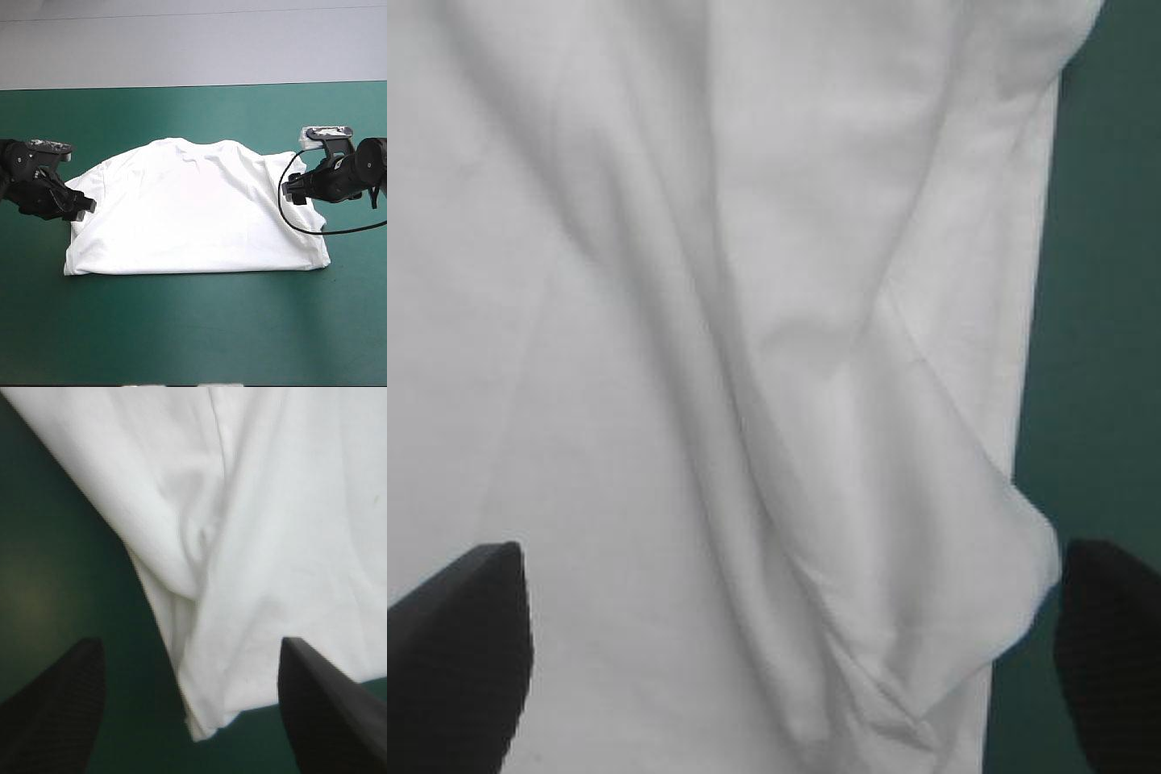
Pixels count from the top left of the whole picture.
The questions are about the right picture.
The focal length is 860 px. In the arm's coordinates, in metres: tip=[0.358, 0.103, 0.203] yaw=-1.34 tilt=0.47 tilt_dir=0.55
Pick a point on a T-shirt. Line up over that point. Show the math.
T-shirt: pixel (485, 262)
Spot straight below the gripper: (838, 540)
Offset right in the image ≈ -0.109 m
Offset up in the image ≈ 0.075 m
Image right, in the arm's axes = (cos(yaw), sin(yaw)) = (cos(-1.34), sin(-1.34)) = (0.229, -0.973)
Image up, in the arm's axes = (-sin(yaw), cos(yaw)) = (0.973, 0.229)
Move = offset right · image right + offset up · image up = -0.109 · (0.229, -0.973) + 0.075 · (0.973, 0.229) = (0.048, 0.123) m
Goal = tip + move = (0.358, 0.103) + (0.048, 0.123) = (0.406, 0.226) m
Length of the move = √(0.048² + 0.123²) = 0.132 m
Lined up already (within 0.02 m)? 0.132 ≥ 0.02, so no
